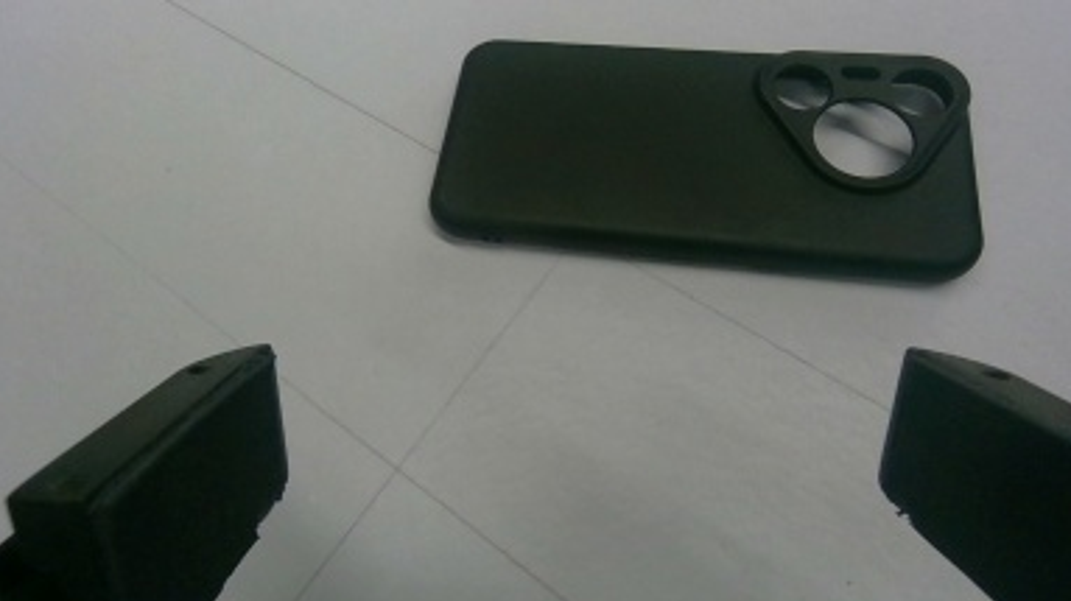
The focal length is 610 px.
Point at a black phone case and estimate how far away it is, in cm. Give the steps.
Position in the image: (708, 149)
Opposite edges: (443, 139), (973, 170)
Size in the image = √((973 - 443)² + (170 - 139)²) = 531 px
True size ≈ 16.5 cm
Depth = focal length · true size / size in the image = 610 · 16.5 / 531 = 19.0 cm
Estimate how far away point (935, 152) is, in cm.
18.2
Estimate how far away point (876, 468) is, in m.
0.163
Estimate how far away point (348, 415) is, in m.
0.183
